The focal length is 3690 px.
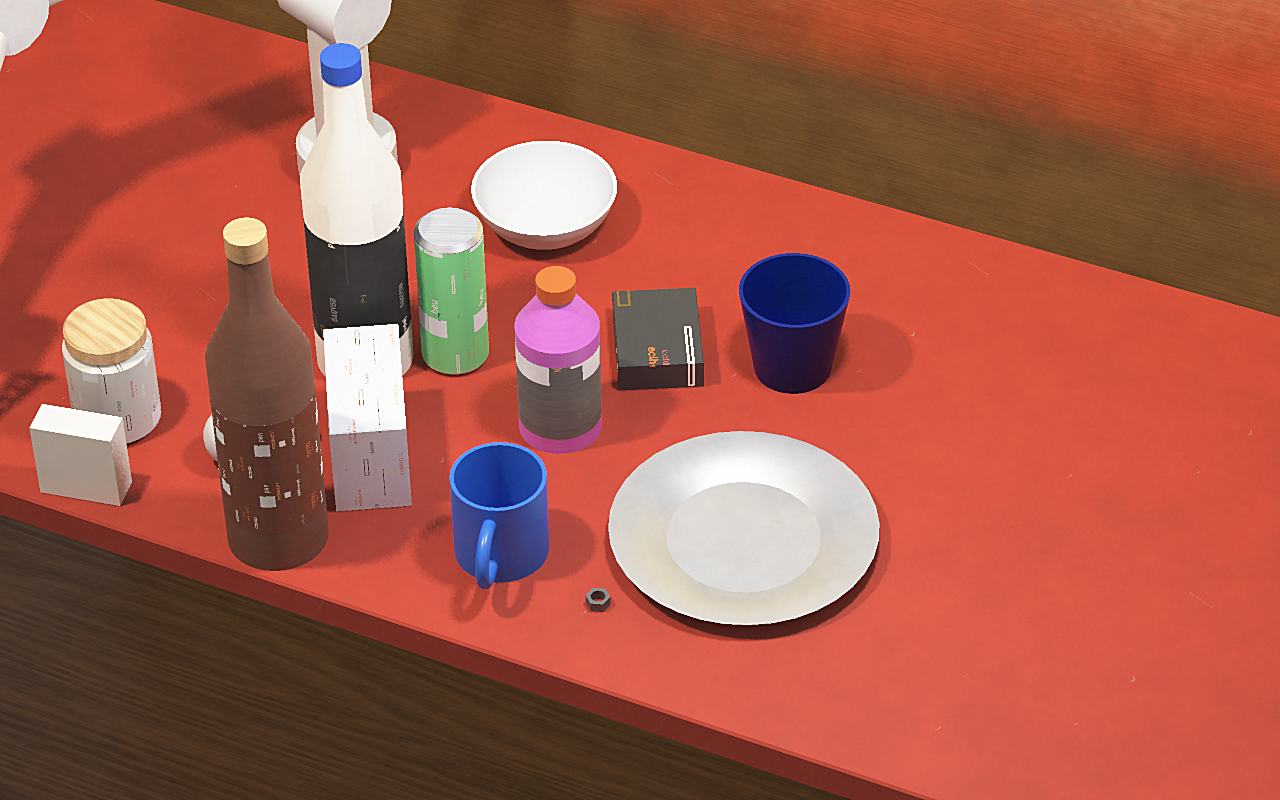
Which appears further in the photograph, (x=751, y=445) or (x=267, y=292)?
(x=751, y=445)

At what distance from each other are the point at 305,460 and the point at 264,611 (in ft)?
3.919

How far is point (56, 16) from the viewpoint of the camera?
3228 millimetres

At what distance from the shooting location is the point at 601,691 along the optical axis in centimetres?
265.2

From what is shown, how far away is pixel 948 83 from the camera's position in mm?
3043

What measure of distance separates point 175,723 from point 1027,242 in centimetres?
111.2

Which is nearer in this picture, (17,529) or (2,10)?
(2,10)

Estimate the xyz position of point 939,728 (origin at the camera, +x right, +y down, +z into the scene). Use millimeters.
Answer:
(213, 234, 2621)

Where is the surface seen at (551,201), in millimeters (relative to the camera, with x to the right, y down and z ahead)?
(-73, -164, 3036)

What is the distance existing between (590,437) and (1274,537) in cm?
52.3

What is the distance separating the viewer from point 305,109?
10.275ft

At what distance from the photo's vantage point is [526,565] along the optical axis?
2.725 m

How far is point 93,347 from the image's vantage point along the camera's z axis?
2771 mm

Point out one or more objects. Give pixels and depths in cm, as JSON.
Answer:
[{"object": "box", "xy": [367, 417], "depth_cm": 273.9}]

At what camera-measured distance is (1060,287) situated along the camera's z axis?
2959mm

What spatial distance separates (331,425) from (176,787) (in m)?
1.041

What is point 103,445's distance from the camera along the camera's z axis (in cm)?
274.7

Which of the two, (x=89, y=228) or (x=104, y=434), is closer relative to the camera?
(x=104, y=434)
